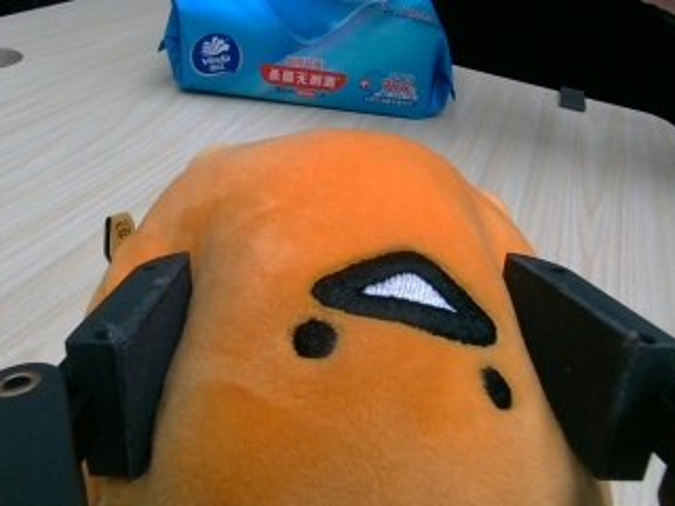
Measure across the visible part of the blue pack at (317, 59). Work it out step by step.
Real span ≈ 19.7 cm
Edge pixels: (169, 59), (450, 59)
Span in the image = 450 - 169 = 281 px
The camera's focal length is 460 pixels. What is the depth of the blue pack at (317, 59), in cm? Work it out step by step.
Depth = focal length × real span / span in the image = 460 × 19.7 / 281 = 32.2 cm
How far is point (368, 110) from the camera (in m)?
0.34
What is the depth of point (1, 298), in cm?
18.4
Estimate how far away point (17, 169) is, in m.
0.25
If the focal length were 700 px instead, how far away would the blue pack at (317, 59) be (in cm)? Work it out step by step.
Depth = focal length × real span / span in the image = 700 × 19.7 / 281 = 49.1 cm
